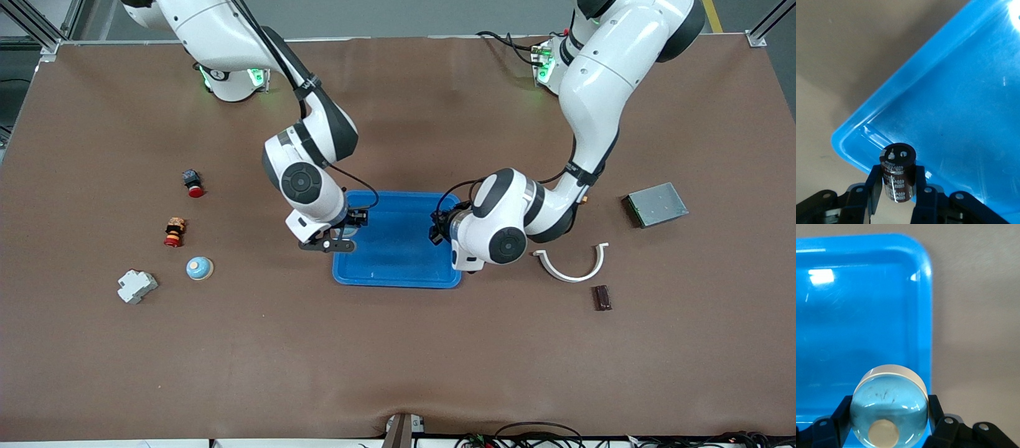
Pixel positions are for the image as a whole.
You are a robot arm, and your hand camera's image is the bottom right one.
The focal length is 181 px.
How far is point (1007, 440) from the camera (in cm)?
9.2
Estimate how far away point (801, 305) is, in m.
0.221
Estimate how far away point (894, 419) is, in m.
0.119
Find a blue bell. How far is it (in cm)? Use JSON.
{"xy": [890, 410], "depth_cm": 11.9}
